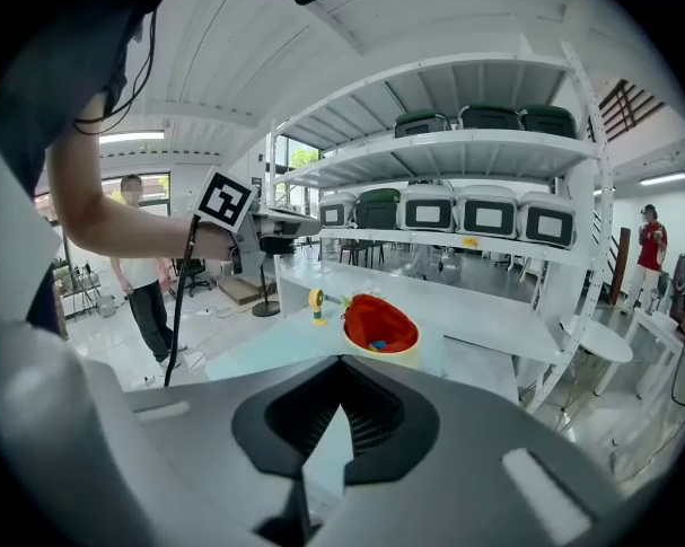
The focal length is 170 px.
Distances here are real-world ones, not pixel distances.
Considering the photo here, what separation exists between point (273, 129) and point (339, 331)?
161.5 cm

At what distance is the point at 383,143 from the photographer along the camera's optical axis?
2.159ft

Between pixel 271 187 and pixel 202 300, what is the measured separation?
2.31 metres

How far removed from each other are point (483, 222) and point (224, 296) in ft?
10.84

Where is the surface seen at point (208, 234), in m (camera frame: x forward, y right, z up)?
(0.210, -0.198, 0.058)

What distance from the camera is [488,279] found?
8.123 ft

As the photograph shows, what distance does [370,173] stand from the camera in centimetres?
116.1

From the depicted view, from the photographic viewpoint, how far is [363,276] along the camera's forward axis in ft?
4.55

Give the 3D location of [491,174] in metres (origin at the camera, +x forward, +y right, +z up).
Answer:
(0.785, 0.951, 0.636)

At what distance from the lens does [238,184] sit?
17.6cm

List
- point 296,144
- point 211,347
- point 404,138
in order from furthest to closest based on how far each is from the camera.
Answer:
point 296,144 > point 211,347 > point 404,138

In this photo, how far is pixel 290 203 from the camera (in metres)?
5.21

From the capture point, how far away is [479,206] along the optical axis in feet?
2.05

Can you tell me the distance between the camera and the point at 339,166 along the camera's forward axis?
3.311 ft

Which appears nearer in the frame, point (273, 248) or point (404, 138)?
point (273, 248)

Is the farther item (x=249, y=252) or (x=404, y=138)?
(x=404, y=138)

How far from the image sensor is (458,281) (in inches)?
95.17

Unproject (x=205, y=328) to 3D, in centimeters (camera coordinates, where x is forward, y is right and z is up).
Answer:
(163.9, -160.0, -64.9)

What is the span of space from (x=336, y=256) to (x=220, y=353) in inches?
81.82

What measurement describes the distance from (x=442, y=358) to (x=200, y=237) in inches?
27.01

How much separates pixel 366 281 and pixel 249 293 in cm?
193.3

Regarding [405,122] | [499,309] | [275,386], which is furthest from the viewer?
[499,309]
